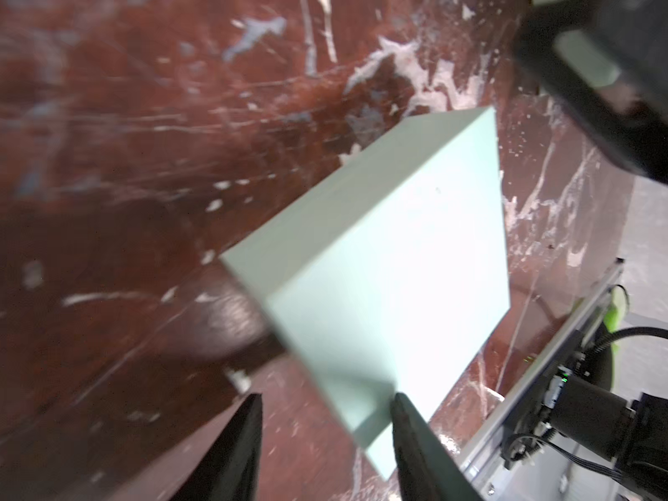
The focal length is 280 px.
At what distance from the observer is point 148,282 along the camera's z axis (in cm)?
7.6

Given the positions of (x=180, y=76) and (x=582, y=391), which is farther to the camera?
(x=582, y=391)

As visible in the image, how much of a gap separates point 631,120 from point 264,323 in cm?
16.1

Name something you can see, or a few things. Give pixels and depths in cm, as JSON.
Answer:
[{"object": "box", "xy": [395, 260], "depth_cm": 8.0}]

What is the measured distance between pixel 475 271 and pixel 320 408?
0.09 meters

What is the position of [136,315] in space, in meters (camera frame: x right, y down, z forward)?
(-0.055, 0.017, 0.076)

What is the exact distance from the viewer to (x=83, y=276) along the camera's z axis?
0.220 ft

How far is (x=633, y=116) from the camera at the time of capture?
0.11 meters

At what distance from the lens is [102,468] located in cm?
7.9

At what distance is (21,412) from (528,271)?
0.993ft

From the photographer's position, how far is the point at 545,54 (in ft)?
0.36

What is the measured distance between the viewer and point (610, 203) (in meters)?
0.37

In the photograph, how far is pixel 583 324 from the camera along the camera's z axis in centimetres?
38.9

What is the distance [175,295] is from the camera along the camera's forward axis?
0.08 meters

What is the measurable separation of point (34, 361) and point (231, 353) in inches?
1.90

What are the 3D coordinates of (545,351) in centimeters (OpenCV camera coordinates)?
(24.0, 10.7, 32.6)

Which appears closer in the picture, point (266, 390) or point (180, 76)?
point (180, 76)

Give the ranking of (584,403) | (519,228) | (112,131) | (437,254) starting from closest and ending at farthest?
(112,131) → (437,254) → (519,228) → (584,403)
